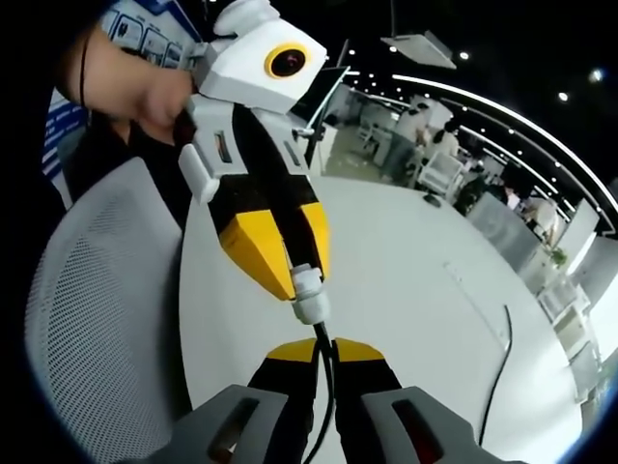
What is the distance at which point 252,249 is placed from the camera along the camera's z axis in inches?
3.51

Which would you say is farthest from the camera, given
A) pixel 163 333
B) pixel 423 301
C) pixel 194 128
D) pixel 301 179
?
pixel 423 301

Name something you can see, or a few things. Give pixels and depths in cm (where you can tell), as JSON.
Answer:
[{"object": "thin black cable", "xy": [325, 365]}, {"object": "gland", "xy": [309, 293], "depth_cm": 10.3}]

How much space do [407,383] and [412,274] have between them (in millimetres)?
244

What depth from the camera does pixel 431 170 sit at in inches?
94.09

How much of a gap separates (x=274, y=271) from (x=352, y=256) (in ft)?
1.037

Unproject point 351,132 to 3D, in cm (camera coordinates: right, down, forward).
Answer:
(81.4, -265.0, 453.1)

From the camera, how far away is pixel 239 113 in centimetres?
11.8

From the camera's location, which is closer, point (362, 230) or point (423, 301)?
point (423, 301)

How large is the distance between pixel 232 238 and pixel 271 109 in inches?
4.12

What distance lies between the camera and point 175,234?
302 mm

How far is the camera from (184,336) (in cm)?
18.9

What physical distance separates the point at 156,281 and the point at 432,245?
65.0cm

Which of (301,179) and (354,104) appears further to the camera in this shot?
(354,104)

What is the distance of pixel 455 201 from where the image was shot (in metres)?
2.246

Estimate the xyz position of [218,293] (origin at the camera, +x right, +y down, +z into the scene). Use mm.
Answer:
(-138, 74, 254)

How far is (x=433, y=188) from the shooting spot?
2.436 m

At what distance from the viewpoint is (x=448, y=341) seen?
0.282 metres
